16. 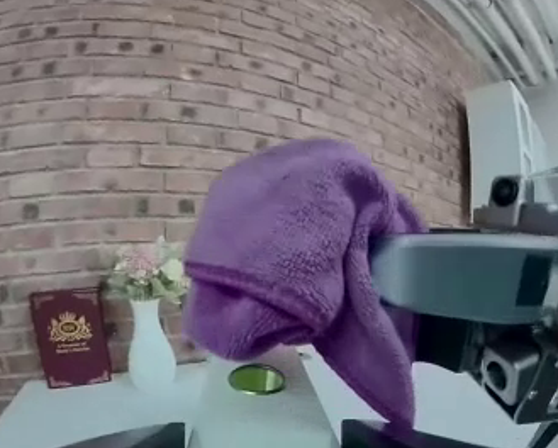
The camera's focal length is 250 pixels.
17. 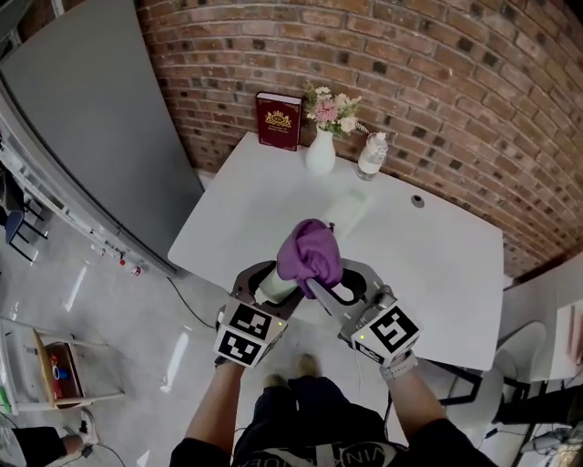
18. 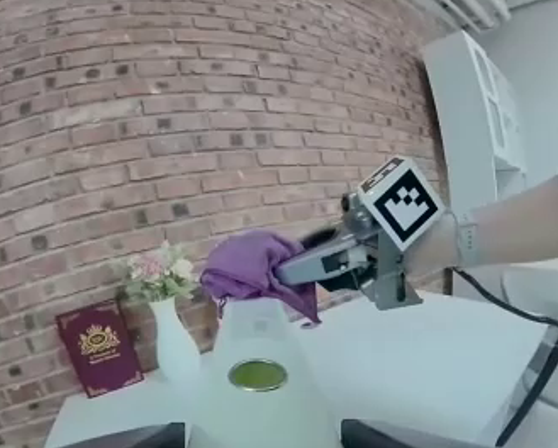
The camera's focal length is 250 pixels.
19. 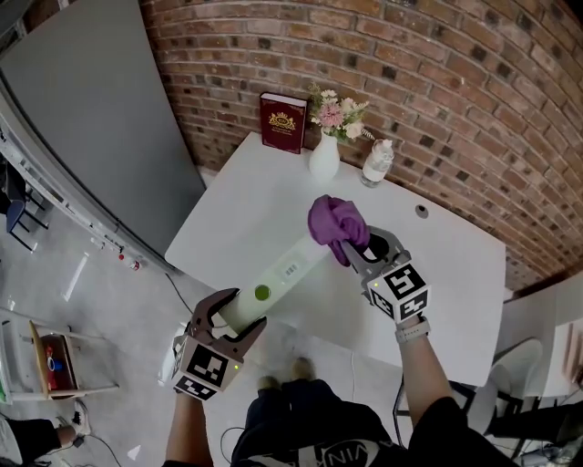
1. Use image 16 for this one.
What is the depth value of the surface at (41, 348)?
38.1 cm or so.
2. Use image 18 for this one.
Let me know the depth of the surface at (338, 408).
36.0 cm or so.
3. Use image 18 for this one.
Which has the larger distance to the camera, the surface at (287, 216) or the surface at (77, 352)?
It would be the surface at (287, 216).
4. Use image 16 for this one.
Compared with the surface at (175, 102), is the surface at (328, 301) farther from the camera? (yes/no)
no
